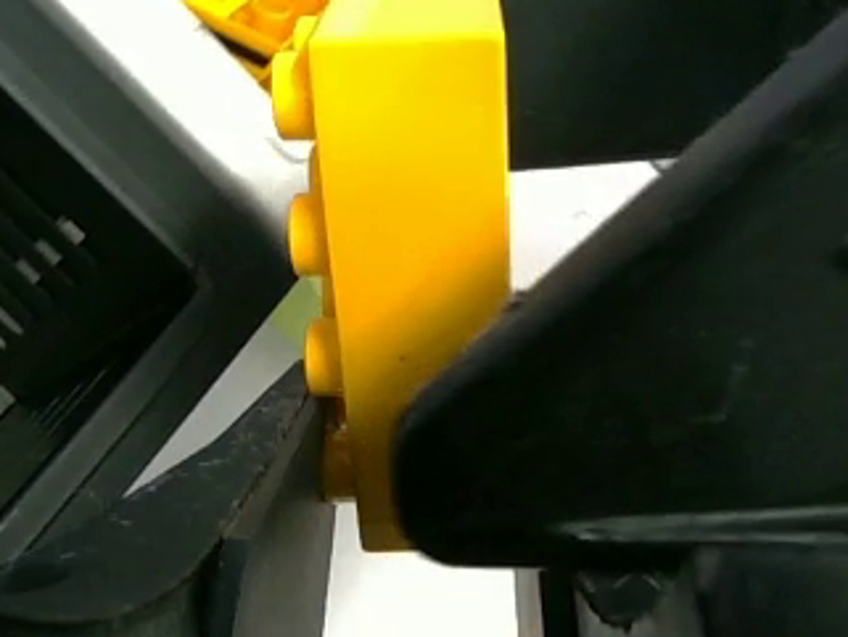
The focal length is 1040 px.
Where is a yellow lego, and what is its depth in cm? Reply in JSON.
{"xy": [392, 80], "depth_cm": 10.2}
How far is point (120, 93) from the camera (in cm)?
16.5
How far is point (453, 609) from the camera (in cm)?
33.1
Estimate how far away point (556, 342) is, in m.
0.067
